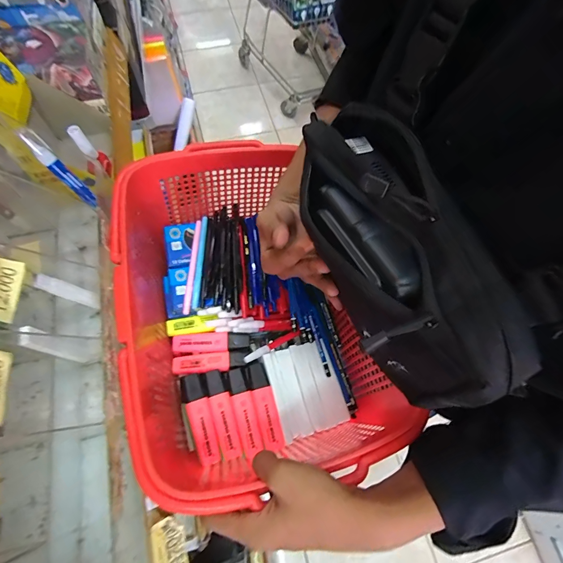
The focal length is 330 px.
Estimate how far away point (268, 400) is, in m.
0.410
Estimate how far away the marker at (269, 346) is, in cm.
45.8
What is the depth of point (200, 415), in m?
0.387
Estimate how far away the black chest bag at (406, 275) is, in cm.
24.6
